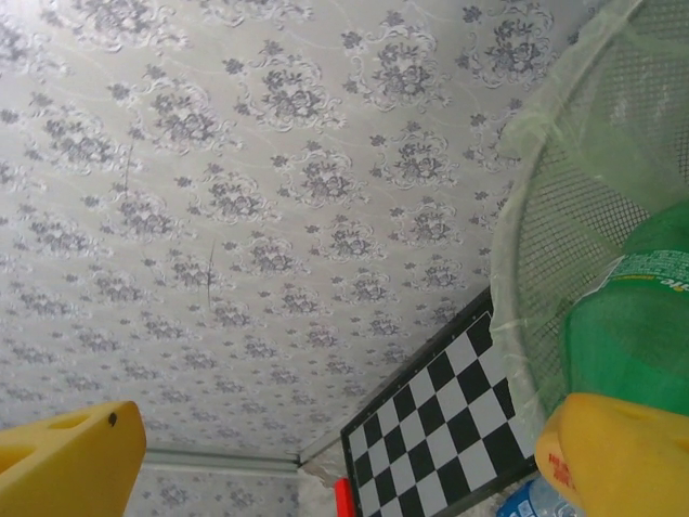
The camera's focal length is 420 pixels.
> Where along the depth axis is pixel (637, 275), counting from the camera?
1. 50 mm 2. 159 mm 3. 89 mm
2.
> Please determine how far apart pixel (587, 442) and pixel (258, 404) are.
1. 429 mm 2. 269 mm 3. 684 mm
3.
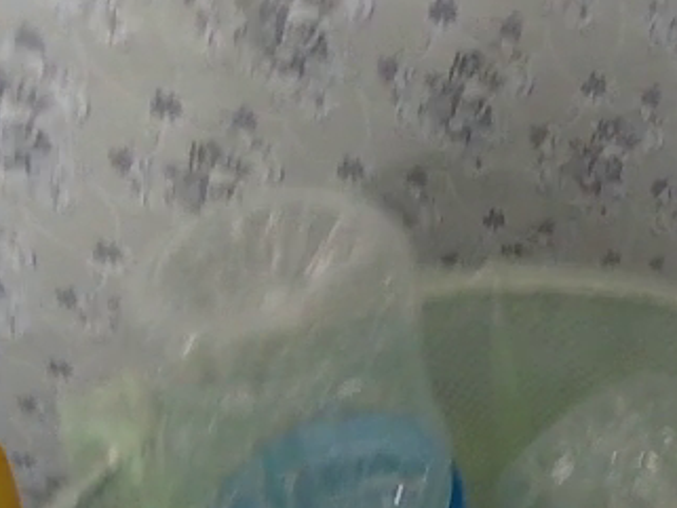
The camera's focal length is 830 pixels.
> Where along the depth axis is pixel (578, 291), counting from the camera?
1. 298 mm 2. 417 mm 3. 212 mm
3.
> Please determine how far apart pixel (414, 36) and pixel (129, 74) are.
1. 52 mm 2. 111 mm
2.
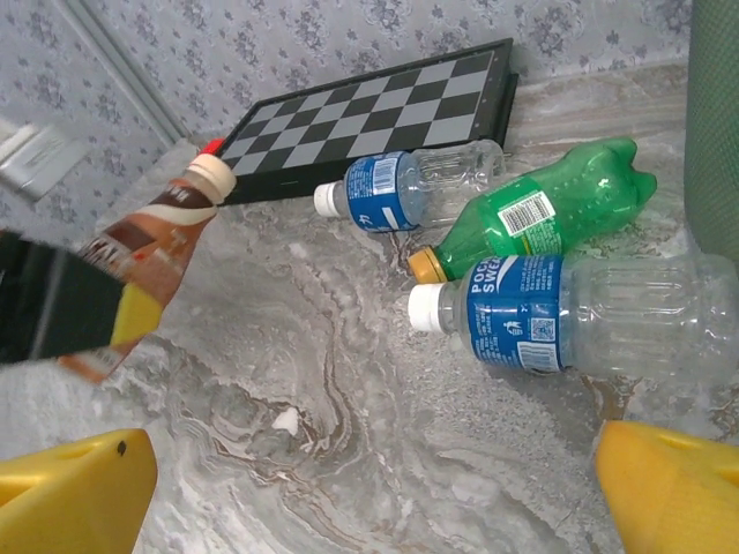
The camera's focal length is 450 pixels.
> Where along the depth axis is the green bottle at pixel (555, 209), counting from the camera?
1. 91 mm 2. 273 mm 3. 157 mm
2.
> Please determine how far apart pixel (214, 64) and pixel (349, 263) are.
1. 486 mm 2. 264 mm
1.
